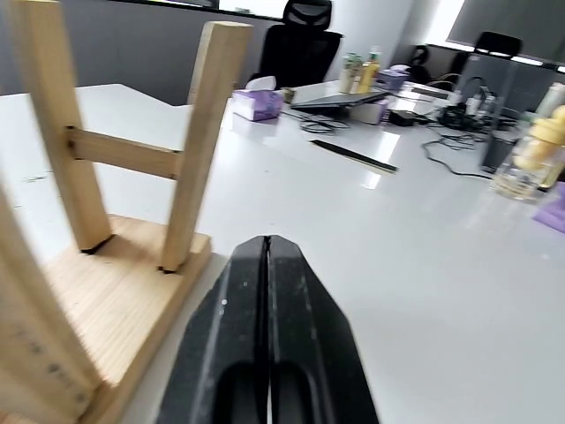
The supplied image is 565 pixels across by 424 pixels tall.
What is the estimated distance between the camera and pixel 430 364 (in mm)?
253

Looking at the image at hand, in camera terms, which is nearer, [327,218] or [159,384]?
[159,384]

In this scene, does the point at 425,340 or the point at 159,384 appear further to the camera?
the point at 425,340

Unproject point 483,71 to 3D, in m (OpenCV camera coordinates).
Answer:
(0.881, -0.657, 1.126)

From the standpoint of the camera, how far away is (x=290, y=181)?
503mm

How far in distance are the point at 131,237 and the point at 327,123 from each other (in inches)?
27.36

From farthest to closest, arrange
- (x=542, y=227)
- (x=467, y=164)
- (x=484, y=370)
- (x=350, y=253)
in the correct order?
(x=467, y=164) > (x=542, y=227) > (x=350, y=253) > (x=484, y=370)

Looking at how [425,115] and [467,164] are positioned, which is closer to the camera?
[467,164]

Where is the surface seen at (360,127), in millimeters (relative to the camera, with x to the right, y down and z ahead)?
(267, -309, 835)

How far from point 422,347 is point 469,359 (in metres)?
0.046

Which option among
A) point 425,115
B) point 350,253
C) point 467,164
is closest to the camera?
point 350,253

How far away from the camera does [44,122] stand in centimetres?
18.9

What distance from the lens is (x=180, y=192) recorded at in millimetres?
209

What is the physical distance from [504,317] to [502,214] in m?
0.294

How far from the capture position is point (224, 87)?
0.174m

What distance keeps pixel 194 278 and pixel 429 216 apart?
40.6 centimetres

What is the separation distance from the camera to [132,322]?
212 millimetres

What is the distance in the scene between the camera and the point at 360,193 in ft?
1.655

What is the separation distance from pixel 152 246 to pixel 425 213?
444mm

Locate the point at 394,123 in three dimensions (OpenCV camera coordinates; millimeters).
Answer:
(404, -351, 909)

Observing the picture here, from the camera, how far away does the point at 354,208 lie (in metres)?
0.458

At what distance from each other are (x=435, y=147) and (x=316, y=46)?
1212 mm

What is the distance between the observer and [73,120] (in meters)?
0.202
